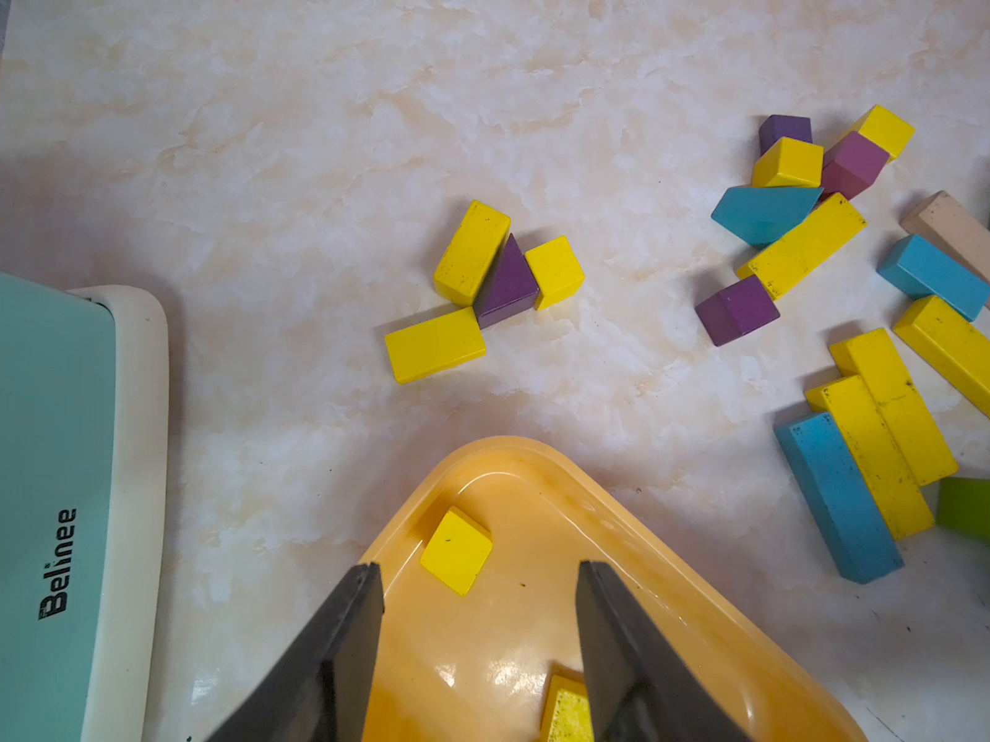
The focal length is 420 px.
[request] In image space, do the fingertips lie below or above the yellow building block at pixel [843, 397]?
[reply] Below.
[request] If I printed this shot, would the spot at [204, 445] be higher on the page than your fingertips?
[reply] Yes.
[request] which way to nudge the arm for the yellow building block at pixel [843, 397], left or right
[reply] Right.
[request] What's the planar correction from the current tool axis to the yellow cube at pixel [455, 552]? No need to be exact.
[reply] 0.01 m to the left; 0.10 m down.
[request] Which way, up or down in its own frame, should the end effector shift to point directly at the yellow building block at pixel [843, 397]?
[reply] Down.
